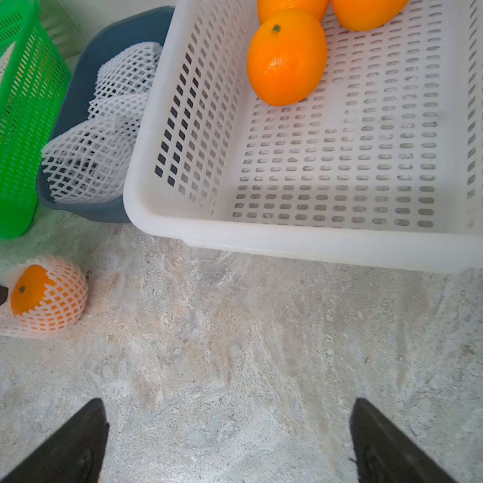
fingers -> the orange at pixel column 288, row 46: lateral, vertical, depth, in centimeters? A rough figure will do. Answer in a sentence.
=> The TCP reaches the orange at pixel column 288, row 46 after a tool-frame translation of 6 cm right, 14 cm up and 23 cm forward.
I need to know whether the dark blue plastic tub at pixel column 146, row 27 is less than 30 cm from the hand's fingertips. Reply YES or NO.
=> NO
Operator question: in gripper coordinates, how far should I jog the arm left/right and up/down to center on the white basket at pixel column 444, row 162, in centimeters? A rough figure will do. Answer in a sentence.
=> To line the gripper up with the white basket at pixel column 444, row 162 in its own frame, it should move 18 cm right and 5 cm up.
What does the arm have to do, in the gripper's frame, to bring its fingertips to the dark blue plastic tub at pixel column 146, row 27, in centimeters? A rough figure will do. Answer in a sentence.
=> Using the gripper's own axes, the move from the fingertips to the dark blue plastic tub at pixel column 146, row 27 is 10 cm left, 18 cm up and 37 cm forward.
